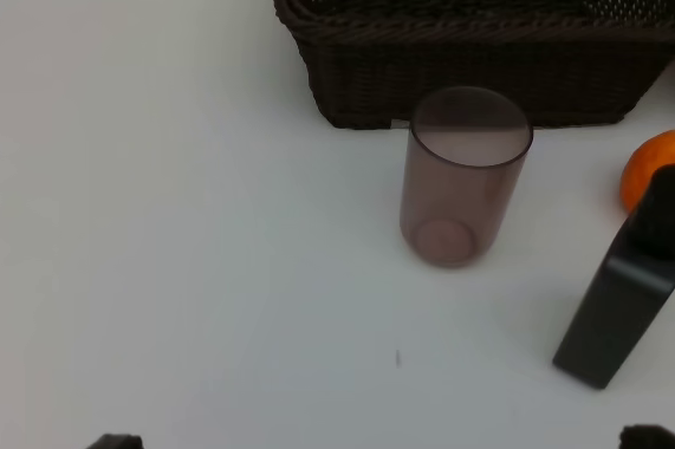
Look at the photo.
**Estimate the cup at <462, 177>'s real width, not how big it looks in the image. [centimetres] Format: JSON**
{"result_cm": 6.5}

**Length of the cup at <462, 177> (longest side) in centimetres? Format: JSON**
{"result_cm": 11.2}

